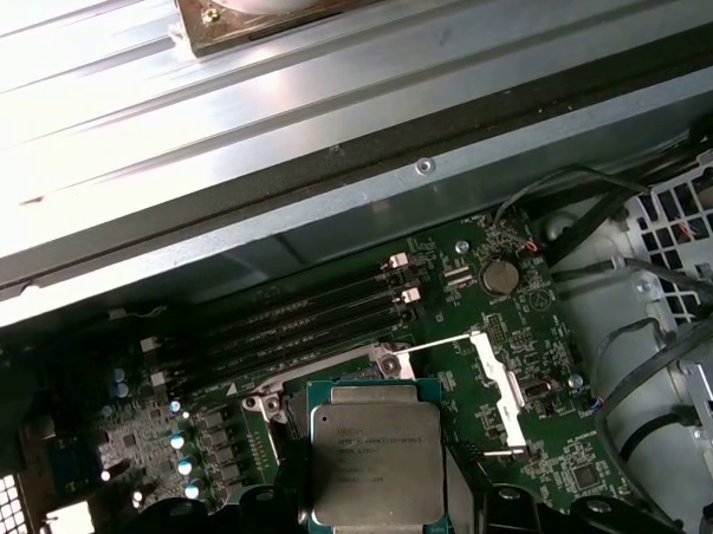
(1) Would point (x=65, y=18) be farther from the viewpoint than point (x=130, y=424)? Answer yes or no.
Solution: Yes.
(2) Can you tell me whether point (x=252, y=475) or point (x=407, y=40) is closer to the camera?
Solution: Looking at point (x=252, y=475) and point (x=407, y=40), what sits nearer the lens is point (x=252, y=475).
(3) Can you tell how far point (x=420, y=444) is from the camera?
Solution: The depth at point (x=420, y=444) is 150 millimeters.
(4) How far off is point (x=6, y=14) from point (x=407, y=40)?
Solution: distance from point (x=407, y=40) to point (x=6, y=14) is roughly 273 millimeters
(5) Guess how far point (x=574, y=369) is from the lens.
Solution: From the viewpoint of this photo, point (x=574, y=369) is 270 millimeters away.
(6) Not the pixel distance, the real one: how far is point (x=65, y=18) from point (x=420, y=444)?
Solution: Taking depth into account, point (x=65, y=18) and point (x=420, y=444) are 355 millimeters apart.
